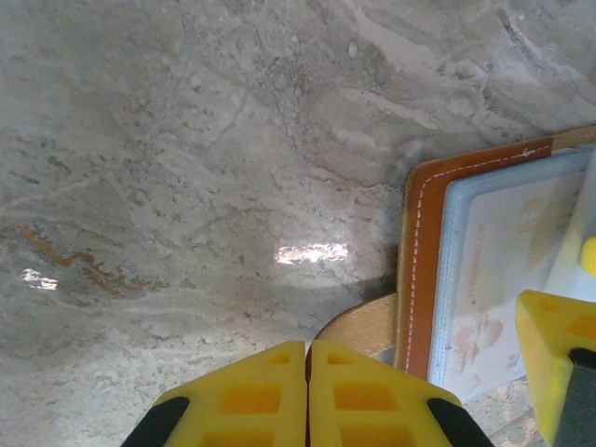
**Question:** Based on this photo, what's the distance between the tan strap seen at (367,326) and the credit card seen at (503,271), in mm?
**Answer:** Approximately 50 millimeters.

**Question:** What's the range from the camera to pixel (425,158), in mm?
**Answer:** Around 107 millimeters.

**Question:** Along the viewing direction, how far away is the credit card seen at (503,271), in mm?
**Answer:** The depth is 122 millimeters.

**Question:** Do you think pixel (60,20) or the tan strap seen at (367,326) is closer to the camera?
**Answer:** Pixel (60,20) is closer to the camera.

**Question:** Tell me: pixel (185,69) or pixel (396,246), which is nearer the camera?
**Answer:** Pixel (185,69) is closer.

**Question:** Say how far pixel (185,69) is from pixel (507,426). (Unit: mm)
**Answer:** My estimate is 227 millimeters.

